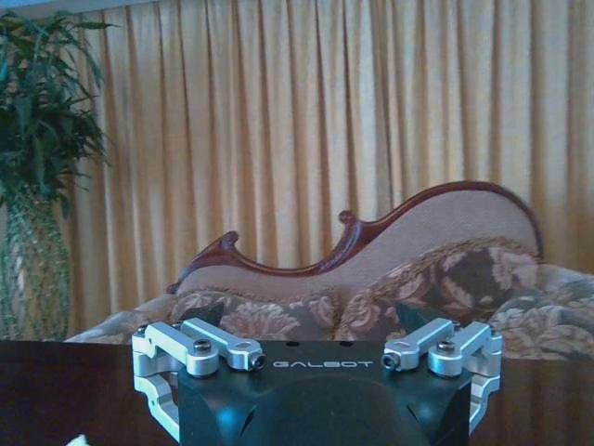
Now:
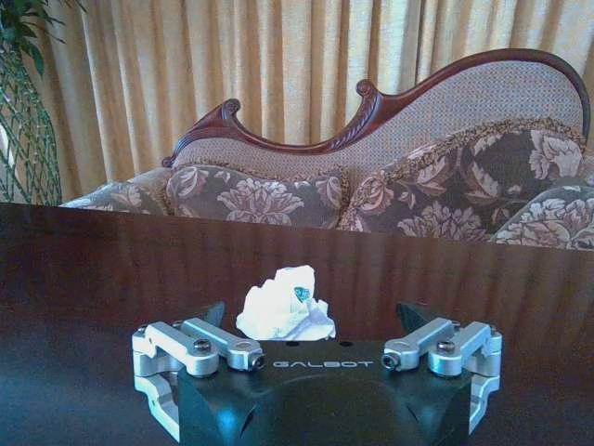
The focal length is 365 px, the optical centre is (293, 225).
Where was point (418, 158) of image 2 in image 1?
[397, 276]
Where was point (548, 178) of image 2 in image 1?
[512, 288]
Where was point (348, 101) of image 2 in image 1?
[333, 227]
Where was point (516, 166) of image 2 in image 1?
[483, 279]
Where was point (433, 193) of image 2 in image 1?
[415, 307]
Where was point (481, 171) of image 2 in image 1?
[453, 285]
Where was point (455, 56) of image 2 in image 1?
[421, 185]
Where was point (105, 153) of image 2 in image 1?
[112, 282]
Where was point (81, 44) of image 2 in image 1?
[101, 189]
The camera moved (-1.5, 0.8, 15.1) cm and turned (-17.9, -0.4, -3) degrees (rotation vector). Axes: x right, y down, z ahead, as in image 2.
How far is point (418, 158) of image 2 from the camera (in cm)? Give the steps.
In image 1: (397, 276)
Lens distortion: small
Corrected for the turn = (397, 276) rotated by (17.9, 0.4, 3) degrees = (400, 167)
Parallax in x = 400 - 418 = -18 px
Pixels from centre = 400 - 293 = 107 px
Depth = (focal length × move right - pixels from centre × move ahead) / parallax = (365 × (-1.5) - 107 × 15.1) / (-18) = (-547.5 - 1615.7) / (-18) = -2163.2 / (-18) = 120.2 cm
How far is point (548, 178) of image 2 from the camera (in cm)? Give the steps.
In image 1: (512, 288)
Lens distortion: small
Corrected for the turn = (512, 288) rotated by (17.9, 0.4, 3) degrees = (513, 185)
Parallax in x = 513 - 548 = -35 px
Pixels from centre = 513 - 293 = 220 px
Depth = (focal length × move right - pixels from centre × move ahead) / parallax = (365 × (-1.5) - 220 × 15.1) / (-35) = (-547.5 - 3322) / (-35) = -3869.5 / (-35) = 110.6 cm
